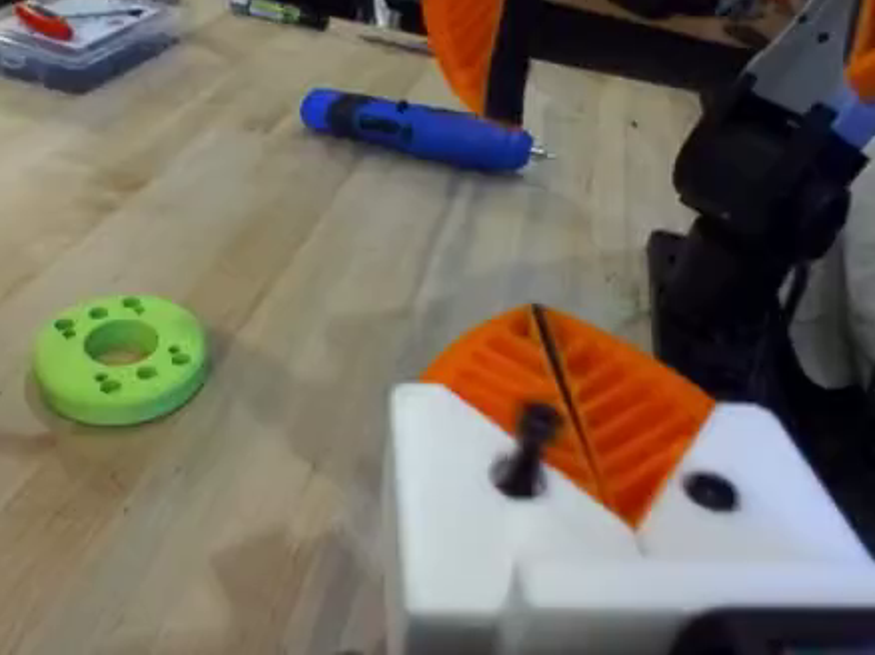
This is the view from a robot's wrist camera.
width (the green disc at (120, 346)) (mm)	85
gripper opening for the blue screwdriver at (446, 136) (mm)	42
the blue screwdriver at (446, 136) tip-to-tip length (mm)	207
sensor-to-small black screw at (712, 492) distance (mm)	107
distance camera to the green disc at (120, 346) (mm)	404
